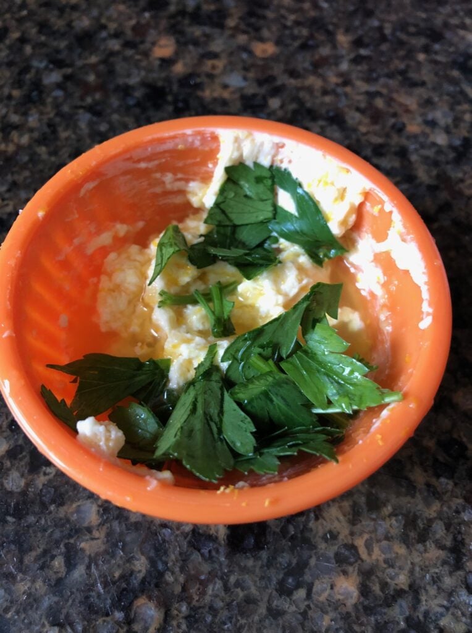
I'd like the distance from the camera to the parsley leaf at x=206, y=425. 7.2 in
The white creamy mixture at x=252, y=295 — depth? 8.3 in
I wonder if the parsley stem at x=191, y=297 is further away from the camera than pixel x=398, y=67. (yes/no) no
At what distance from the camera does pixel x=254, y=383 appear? 7.4 in
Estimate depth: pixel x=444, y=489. 7.7 in
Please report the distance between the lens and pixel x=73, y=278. 8.3 in
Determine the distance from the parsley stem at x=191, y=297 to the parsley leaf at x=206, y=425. 1.6 in
